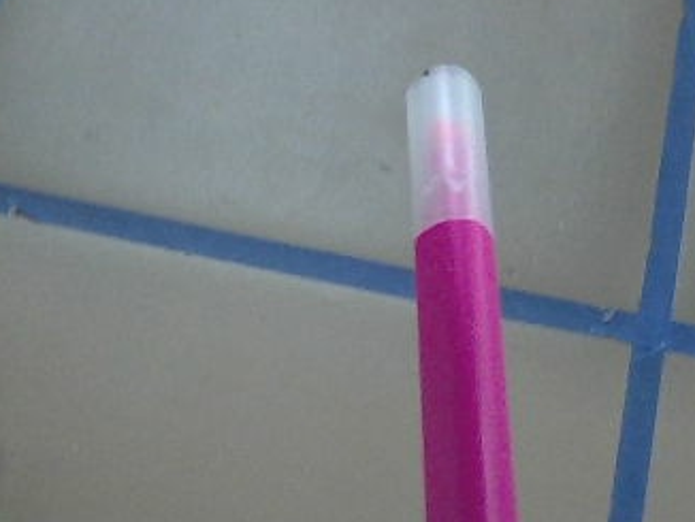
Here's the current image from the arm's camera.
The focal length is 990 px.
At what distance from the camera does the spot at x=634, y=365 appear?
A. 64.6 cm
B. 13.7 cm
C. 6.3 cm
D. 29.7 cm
D
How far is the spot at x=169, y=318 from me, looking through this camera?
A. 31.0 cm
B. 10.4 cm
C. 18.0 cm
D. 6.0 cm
A
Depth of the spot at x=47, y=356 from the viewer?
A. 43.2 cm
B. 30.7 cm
B
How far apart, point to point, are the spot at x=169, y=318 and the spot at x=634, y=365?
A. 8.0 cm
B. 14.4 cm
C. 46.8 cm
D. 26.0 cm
B
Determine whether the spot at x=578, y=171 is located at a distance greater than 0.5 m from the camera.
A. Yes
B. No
B
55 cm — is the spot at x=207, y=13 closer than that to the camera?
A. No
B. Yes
B
